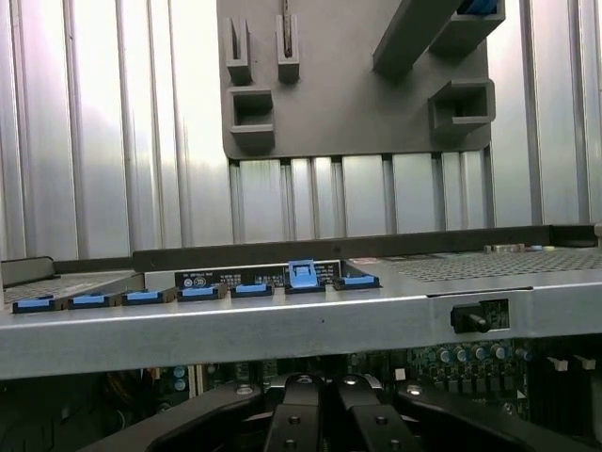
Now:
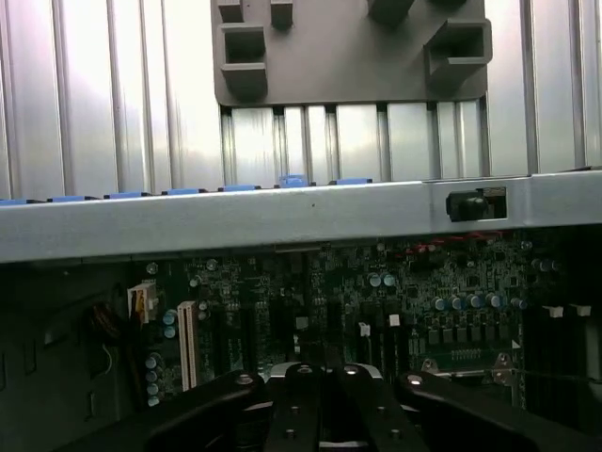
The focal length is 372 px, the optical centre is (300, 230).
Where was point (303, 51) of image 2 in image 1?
[309, 104]
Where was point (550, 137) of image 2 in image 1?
[554, 185]
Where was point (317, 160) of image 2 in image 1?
[323, 208]
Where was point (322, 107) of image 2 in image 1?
[328, 158]
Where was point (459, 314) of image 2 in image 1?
[464, 365]
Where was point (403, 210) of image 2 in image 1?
[409, 324]
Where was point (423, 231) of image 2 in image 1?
[428, 342]
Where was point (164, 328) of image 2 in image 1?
[174, 380]
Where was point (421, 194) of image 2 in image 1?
[426, 308]
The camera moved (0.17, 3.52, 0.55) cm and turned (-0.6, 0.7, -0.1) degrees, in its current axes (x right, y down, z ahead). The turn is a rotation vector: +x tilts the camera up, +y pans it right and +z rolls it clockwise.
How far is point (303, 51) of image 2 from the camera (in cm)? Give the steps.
In image 1: (309, 104)
Lens distortion: small
Without the rotation = (309, 104) rotated by (0.6, -0.7, 0.1) degrees = (305, 100)
Parallax in y = 100 - 51 = 49 px
Pixels from centre = 100 - 230 = -130 px
Depth = (focal length · move down - pixels from centre · move ahead) / parallax = (372 · 3.52 - (-130) · 0.55) / 49 = (1309.44 - (-71.5)) / 49 = 1380.94 / 49 = 28.2 cm
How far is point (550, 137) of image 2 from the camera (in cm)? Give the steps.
In image 1: (554, 185)
Lens distortion: small
Without the rotation = (554, 185) rotated by (0.6, -0.7, 0.1) degrees = (548, 182)
Parallax in y = 182 - 137 = 45 px
Pixels from centre = 182 - 230 = -48 px
Depth = (focal length · move down - pixels from centre · move ahead) / parallax = (372 · 3.52 - (-48) · 0.55) / 45 = (1309.44 - (-26.4)) / 45 = 1335.84 / 45 = 29.7 cm
